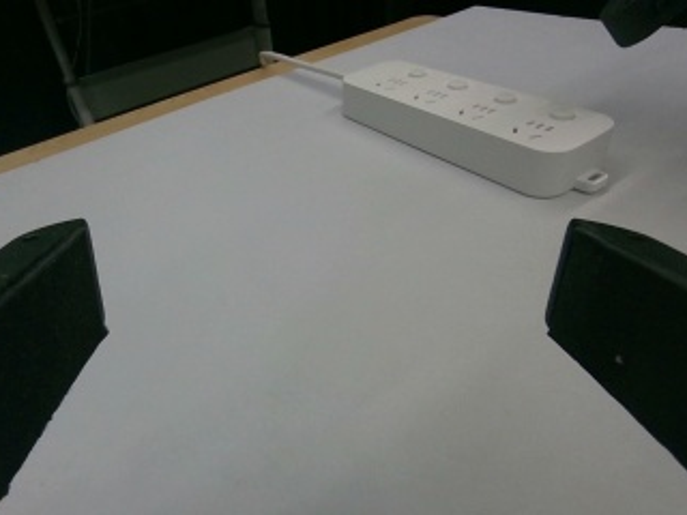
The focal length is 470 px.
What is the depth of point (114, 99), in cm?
128.8
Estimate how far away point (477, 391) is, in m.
0.185
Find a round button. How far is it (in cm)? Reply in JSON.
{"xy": [505, 97], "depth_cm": 32.6}
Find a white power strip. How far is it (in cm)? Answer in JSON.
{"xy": [531, 142], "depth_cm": 27.4}
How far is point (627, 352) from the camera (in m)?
0.075
